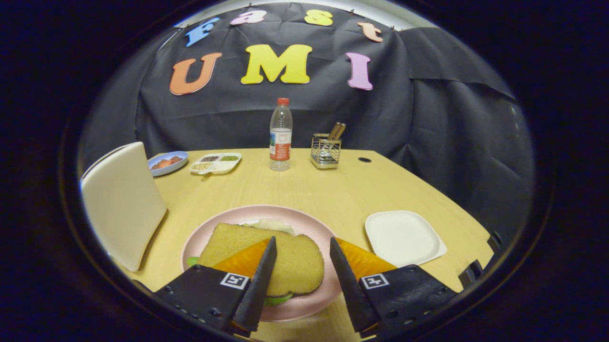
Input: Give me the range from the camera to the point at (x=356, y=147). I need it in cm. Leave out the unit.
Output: 87.2
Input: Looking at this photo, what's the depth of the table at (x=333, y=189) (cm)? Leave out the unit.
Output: 36.6
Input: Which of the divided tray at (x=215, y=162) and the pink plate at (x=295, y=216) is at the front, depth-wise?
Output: pink plate
